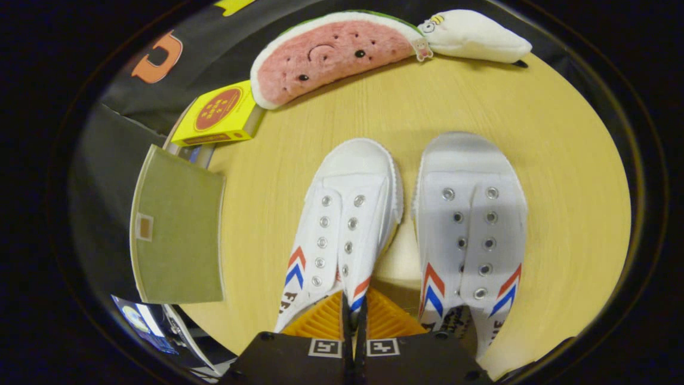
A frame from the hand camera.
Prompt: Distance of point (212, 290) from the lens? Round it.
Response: 23 centimeters

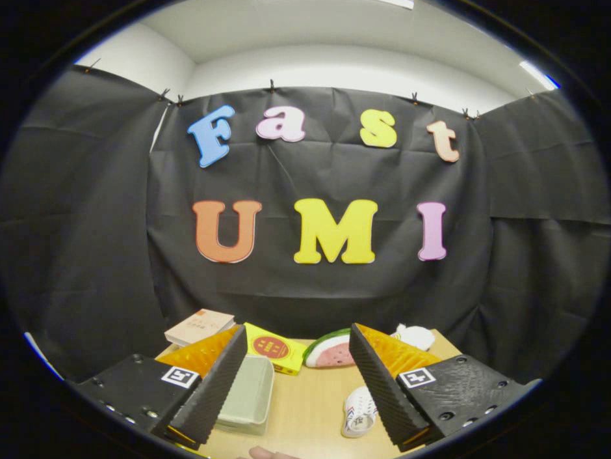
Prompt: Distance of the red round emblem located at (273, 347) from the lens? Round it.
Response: 57 centimeters

